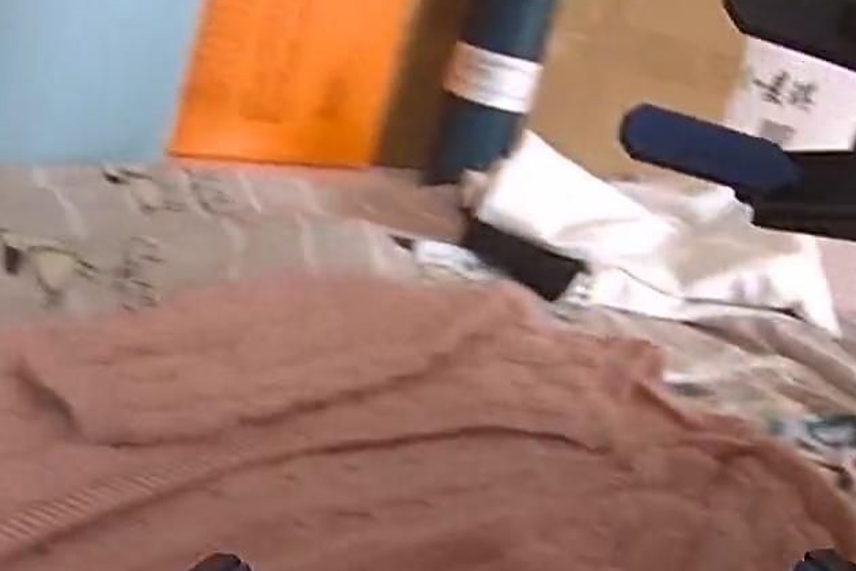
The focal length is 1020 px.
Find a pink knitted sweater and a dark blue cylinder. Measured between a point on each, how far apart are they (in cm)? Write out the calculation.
Pink knitted sweater: pixel (510, 555), depth ≈ 27.6 cm
Dark blue cylinder: pixel (495, 64), depth ≈ 73.9 cm
Gap in the image plane ≈ 25.7 cm
Depth gap = 73.9 - 27.6 = 46.3 cm
Straight-line distance = √(gap in the image plane² + depth gap²) = √(25.7² + 46.3²) = 53.0 cm
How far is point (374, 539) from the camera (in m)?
0.259
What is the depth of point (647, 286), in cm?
60.5
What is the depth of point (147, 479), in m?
0.265
